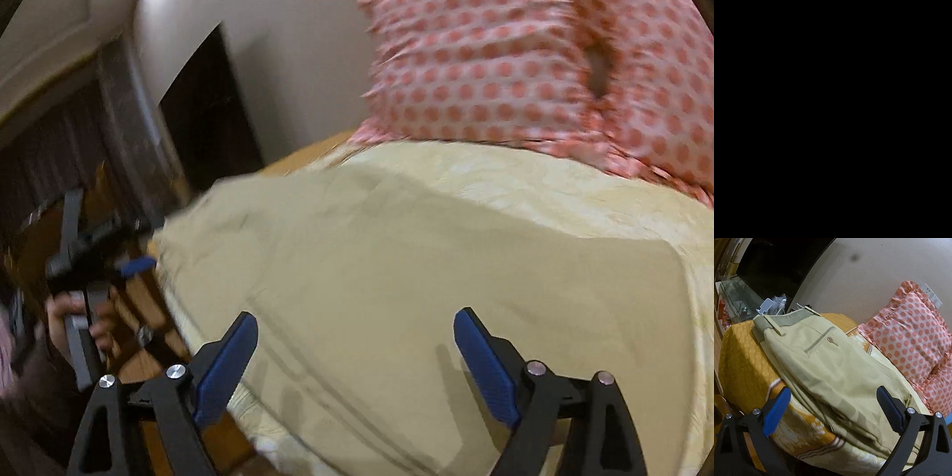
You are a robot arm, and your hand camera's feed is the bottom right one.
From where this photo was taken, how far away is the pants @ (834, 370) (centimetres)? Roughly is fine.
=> approximately 17 centimetres
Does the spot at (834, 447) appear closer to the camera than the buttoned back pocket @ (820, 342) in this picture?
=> yep
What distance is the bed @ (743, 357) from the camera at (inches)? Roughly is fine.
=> approximately 5 inches
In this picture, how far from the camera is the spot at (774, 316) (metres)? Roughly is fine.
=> approximately 0.17 metres
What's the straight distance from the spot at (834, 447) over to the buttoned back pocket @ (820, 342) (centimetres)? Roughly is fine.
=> approximately 16 centimetres
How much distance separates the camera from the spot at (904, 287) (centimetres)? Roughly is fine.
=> approximately 46 centimetres
